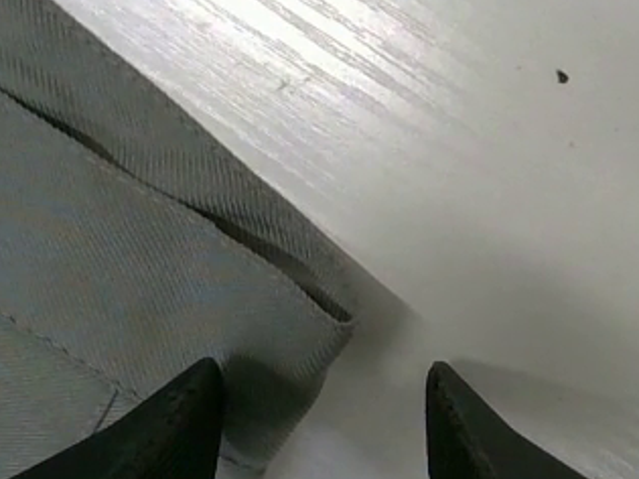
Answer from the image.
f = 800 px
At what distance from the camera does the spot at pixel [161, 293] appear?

Estimated at 15.1 cm.

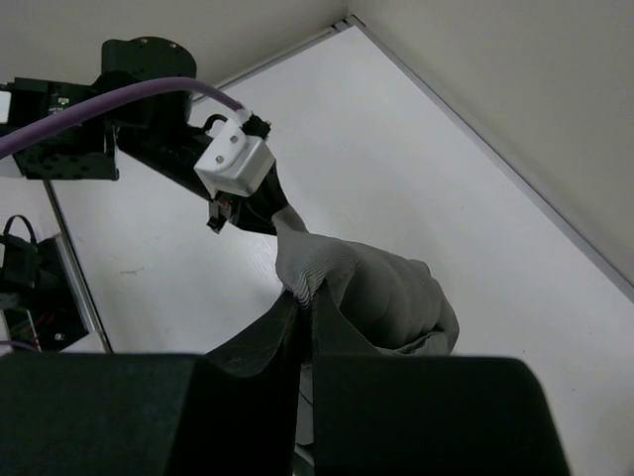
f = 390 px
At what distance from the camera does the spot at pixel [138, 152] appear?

Estimated at 35.6 cm.

